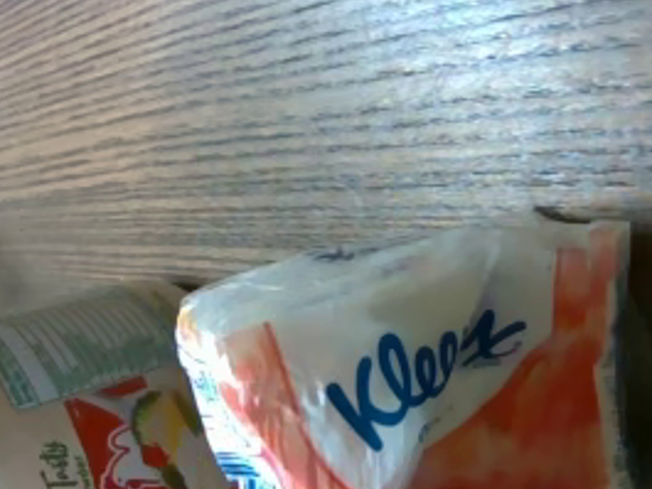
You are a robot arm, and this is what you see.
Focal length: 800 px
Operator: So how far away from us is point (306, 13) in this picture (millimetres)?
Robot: 142
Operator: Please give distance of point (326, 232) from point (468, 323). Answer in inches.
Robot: 2.5
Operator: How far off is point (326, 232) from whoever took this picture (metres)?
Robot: 0.148
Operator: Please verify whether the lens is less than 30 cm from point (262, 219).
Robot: yes
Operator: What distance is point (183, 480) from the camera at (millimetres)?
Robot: 149
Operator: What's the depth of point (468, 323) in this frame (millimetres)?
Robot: 88
